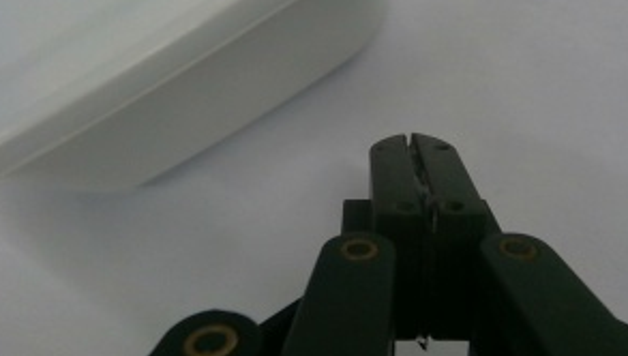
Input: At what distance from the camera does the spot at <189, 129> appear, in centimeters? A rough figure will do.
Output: 16cm
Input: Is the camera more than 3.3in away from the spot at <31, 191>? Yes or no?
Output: yes
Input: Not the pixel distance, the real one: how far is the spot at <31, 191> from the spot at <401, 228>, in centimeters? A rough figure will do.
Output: 14cm
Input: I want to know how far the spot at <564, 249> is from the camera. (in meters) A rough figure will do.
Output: 0.13m
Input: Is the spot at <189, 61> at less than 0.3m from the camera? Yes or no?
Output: yes
